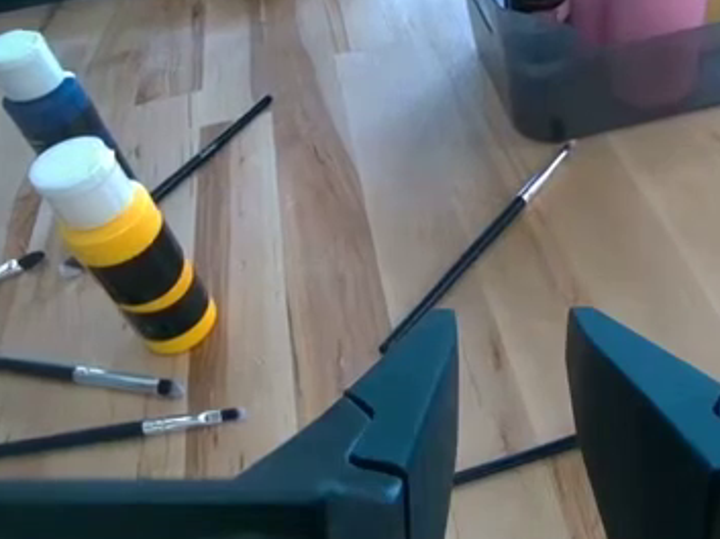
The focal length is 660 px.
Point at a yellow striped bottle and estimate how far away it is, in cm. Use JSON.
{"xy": [123, 246], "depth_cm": 24.2}
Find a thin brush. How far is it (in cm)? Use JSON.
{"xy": [13, 266], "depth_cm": 32.9}
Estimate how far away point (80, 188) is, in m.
0.221
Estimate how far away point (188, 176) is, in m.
0.370
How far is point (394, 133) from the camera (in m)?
0.379
